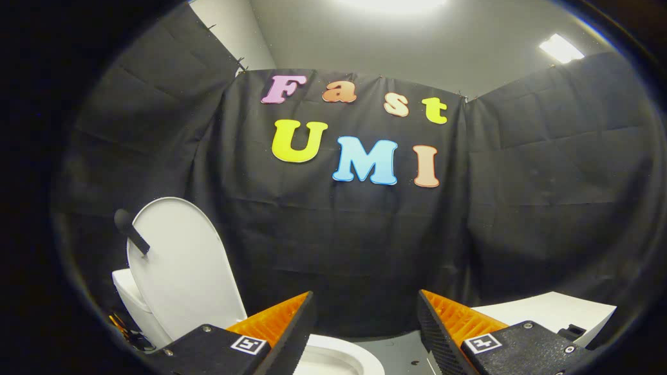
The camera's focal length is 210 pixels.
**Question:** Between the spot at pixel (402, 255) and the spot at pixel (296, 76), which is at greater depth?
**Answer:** The spot at pixel (296, 76) is more distant.

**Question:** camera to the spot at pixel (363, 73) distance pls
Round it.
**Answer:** 134 centimetres, roughly.

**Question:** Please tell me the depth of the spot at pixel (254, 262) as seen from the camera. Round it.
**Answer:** I'd say 105 centimetres.

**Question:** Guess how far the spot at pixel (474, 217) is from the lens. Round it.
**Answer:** The depth is 101 centimetres.

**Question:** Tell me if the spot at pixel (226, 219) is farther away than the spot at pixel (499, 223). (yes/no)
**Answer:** Yes.

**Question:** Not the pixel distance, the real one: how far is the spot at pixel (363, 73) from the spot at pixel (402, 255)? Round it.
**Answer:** Approximately 145 centimetres.

